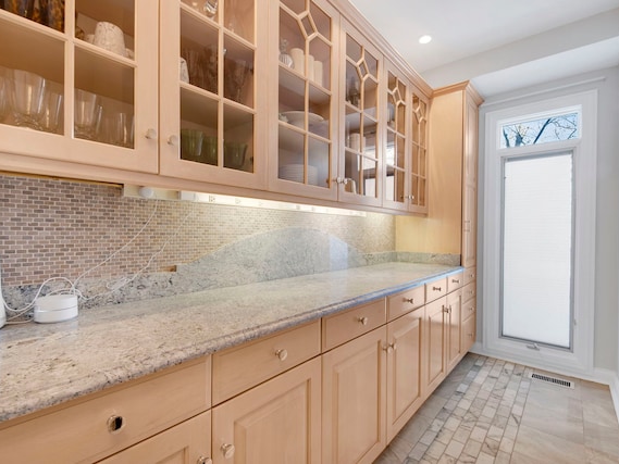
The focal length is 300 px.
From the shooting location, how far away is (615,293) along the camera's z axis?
2.40 meters

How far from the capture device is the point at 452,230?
8.67 ft

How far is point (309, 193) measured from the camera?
4.85 feet

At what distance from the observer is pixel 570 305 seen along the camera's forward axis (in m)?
2.62

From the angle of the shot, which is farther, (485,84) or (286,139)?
(485,84)

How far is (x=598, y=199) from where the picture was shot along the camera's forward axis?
2460 mm

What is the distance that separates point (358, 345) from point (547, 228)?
7.93 feet

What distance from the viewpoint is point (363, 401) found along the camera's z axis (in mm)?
1381

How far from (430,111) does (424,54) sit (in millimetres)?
478

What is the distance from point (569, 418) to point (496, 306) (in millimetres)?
1089

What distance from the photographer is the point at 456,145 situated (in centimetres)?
263

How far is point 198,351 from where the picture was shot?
738mm

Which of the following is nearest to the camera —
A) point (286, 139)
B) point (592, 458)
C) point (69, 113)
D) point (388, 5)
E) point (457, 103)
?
point (69, 113)

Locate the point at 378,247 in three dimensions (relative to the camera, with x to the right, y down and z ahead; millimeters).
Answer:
(607, 135, 2693)

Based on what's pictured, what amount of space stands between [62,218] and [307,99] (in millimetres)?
1136

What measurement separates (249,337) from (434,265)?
2.15 m

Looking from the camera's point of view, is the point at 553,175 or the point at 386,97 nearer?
the point at 386,97

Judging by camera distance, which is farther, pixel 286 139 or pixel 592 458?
pixel 592 458

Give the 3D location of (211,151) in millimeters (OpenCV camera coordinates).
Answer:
(-366, -300, 1118)

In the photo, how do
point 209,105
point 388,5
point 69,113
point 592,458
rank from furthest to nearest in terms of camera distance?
point 388,5 → point 592,458 → point 209,105 → point 69,113

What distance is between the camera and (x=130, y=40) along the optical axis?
36.0 inches

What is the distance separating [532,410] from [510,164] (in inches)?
81.9

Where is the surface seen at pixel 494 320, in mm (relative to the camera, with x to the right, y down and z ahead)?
(1791, 855, 2957)
